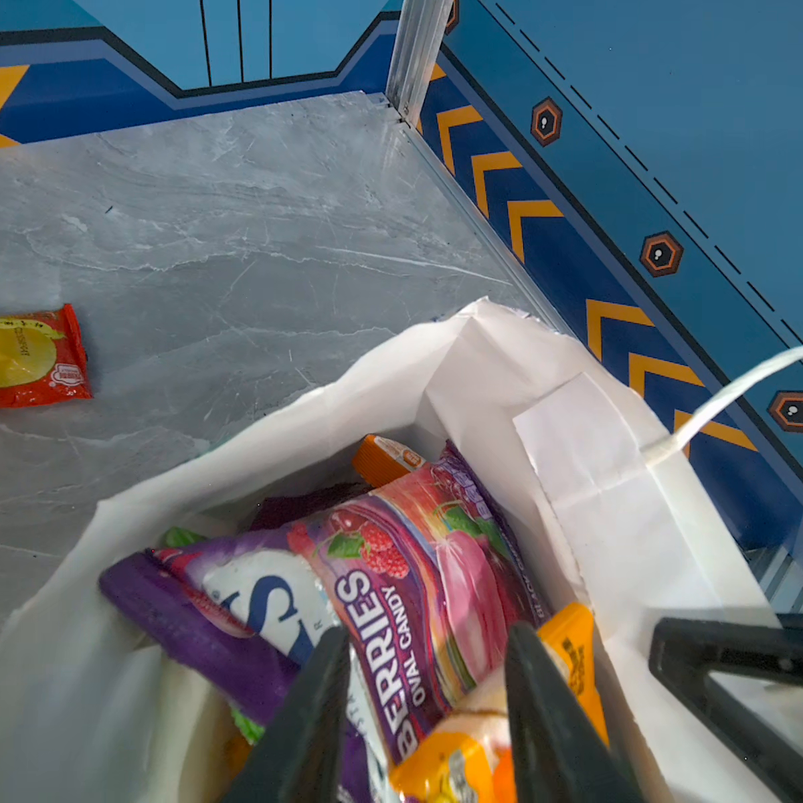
Measured at the fingertips, my distance to the small red sachet at (19, 355) is 0.374 m.
